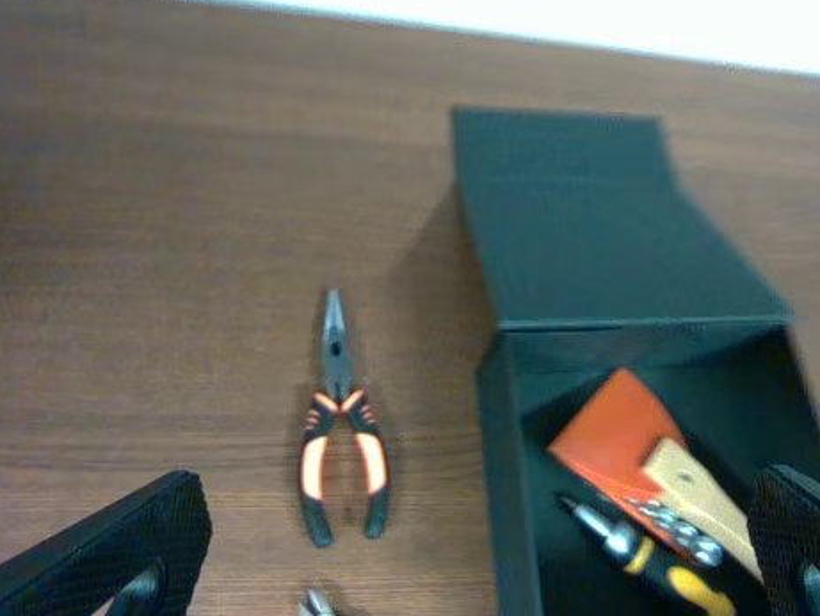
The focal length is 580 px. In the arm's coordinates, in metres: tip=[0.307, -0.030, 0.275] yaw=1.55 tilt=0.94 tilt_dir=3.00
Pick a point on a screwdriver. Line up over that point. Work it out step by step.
Screwdriver: pixel (646, 561)
Spot straight below the gripper: (399, 565)
Error right in the picture ≈ 0.149 m
Error up in the picture ≈ 0.003 m
Picture right, in the arm's axes = (cos(yaw), sin(yaw)) = (cos(1.55), sin(1.55)) = (0.021, 1.000)
Picture up, in the arm's axes = (-sin(yaw), cos(yaw)) = (-1.000, 0.021)
Move = error right · picture right + error up · picture up = 0.149 · (0.021, 1.000) + 0.003 · (-1.000, 0.021) = (0.000, 0.149) m
Goal = tip + move = (0.307, -0.030) + (0.000, 0.149) = (0.307, 0.119) m
Distance to move = √(0.000² + 0.149²) = 0.149 m
Already lined up (within 0.02 m)? 0.149 ≥ 0.02, so no
